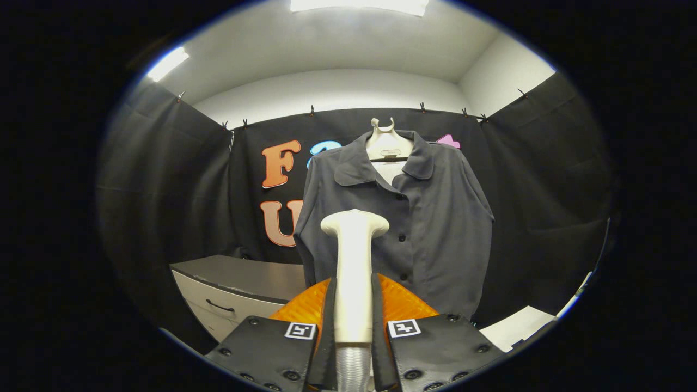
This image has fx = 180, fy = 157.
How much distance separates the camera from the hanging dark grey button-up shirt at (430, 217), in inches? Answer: 15 in
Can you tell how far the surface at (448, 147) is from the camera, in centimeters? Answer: 43 cm
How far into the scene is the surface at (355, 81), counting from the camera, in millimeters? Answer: 1347 mm
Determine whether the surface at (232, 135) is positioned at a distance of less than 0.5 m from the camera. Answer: No
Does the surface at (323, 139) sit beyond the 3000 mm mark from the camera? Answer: No
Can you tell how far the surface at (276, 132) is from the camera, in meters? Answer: 1.17 m
